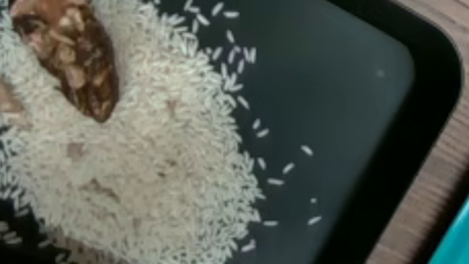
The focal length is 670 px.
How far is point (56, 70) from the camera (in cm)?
26.5
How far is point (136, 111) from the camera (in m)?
0.29
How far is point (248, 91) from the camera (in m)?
0.30
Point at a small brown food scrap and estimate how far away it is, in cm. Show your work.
Location: (56, 21)
Edge pixels: (39, 61), (97, 19)
Size in the image = sqrt((97 - 39)^2 + (61 - 19)^2) = 72 px
True size ≈ 2.8 cm
Depth = focal length * true size / size in the image = 670 * 2.8 / 72 = 26.1 cm
